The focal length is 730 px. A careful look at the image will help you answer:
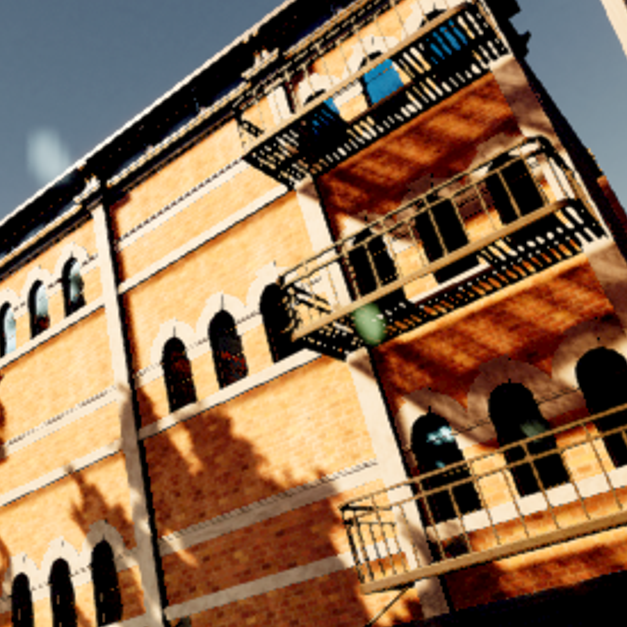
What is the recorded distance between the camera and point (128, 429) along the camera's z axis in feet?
36.3

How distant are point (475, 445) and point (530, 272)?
1996 mm

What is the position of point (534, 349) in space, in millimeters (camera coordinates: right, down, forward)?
(2336, 358, 8273)

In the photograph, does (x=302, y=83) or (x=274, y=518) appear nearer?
(x=274, y=518)

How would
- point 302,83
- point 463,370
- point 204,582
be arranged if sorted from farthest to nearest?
point 302,83, point 204,582, point 463,370

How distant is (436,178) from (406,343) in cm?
210

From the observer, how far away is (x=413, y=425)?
8.84 meters

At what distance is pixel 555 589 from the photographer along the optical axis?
7.52 meters

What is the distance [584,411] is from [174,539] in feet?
18.7

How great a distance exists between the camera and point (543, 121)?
337 inches

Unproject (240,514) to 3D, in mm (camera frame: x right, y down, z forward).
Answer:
(-1015, 2612, 9823)

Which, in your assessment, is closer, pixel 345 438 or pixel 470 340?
pixel 470 340

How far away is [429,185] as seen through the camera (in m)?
9.31

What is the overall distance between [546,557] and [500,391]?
68.4 inches

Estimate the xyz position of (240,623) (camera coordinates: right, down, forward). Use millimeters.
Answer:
(-977, 3871, 9509)

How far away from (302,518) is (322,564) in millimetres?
607

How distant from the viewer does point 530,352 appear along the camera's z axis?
829 cm

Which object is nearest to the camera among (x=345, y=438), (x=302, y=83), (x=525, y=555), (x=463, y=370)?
(x=525, y=555)

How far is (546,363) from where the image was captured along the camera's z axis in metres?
8.18

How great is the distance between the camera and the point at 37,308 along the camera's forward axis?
1349 cm

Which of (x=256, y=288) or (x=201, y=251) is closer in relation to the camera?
(x=256, y=288)

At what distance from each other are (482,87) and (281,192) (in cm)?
307

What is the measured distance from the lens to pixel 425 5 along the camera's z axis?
991cm
